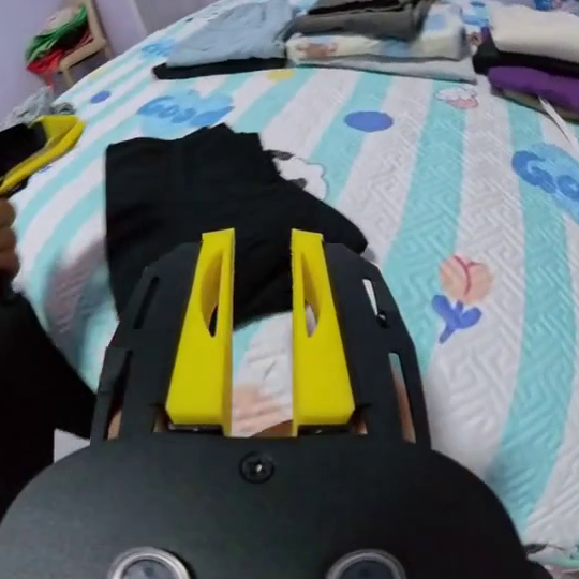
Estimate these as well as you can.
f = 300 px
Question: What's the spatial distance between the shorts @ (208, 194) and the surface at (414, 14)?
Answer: 48.5 cm

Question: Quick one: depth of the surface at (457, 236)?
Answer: 27.7 cm

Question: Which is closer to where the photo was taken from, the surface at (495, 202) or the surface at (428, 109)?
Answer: the surface at (495, 202)

